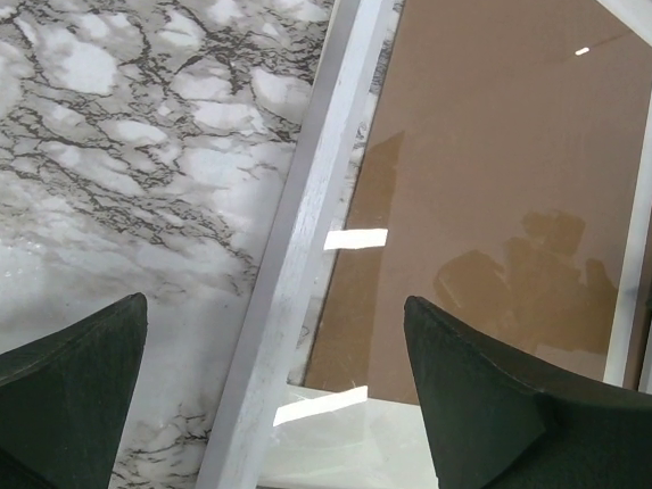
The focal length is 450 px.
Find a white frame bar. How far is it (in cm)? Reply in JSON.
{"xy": [289, 264], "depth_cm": 20.1}
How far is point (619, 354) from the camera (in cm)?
33.4
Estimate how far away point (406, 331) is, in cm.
14.7
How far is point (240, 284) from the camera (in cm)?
21.0
